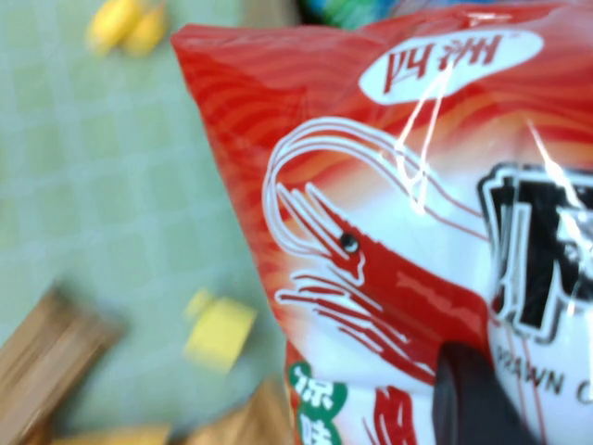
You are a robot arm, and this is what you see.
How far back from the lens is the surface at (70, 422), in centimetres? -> 36.4 centimetres.
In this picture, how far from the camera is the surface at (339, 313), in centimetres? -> Its depth is about 12.6 centimetres.
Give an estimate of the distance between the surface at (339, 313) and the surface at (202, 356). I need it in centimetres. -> Looks like 29.0 centimetres.
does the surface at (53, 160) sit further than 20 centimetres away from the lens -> yes
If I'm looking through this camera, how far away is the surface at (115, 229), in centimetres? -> 40.2 centimetres, roughly.
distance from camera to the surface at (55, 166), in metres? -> Depth: 0.402 metres.
